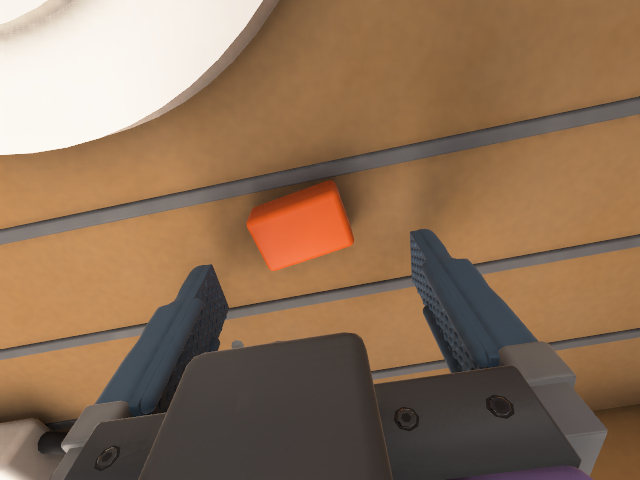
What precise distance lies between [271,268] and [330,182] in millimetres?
51

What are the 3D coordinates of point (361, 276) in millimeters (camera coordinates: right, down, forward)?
(24, 21, 184)

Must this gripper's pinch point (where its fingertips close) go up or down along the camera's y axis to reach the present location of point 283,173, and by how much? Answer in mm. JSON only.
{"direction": "up", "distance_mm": 48}

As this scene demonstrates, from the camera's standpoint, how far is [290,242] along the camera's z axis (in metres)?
0.149

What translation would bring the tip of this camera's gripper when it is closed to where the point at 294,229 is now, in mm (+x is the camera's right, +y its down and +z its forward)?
(-9, -20, -11)

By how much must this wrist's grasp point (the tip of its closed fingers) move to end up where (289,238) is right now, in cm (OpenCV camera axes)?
(-1.1, -1.6, -0.9)

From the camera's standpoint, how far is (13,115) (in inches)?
4.52

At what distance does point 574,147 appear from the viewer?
0.152 metres

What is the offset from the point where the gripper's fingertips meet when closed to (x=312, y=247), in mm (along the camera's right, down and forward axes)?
(-1, -12, -7)

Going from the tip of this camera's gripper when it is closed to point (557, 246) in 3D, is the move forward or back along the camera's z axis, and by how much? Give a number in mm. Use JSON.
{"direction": "forward", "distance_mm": 21}

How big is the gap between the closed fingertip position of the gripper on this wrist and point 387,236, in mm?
45

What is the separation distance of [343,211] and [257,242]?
0.140 feet

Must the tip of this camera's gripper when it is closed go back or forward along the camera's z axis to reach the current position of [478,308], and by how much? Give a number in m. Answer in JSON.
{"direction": "back", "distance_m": 0.061}

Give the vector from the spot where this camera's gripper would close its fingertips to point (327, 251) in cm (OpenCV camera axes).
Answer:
(0.6, -1.0, -0.5)

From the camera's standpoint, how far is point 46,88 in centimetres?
11.1

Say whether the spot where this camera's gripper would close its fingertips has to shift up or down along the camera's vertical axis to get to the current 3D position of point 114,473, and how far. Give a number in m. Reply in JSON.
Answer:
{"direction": "down", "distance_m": 0.030}

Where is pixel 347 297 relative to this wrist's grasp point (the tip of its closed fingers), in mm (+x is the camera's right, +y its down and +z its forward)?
(19, 18, 31)

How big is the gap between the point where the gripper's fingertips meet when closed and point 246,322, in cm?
6.9

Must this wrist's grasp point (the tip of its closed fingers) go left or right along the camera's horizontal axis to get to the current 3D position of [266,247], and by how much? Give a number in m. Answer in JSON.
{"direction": "left", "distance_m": 0.022}

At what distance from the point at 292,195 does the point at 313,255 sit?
3.1 centimetres
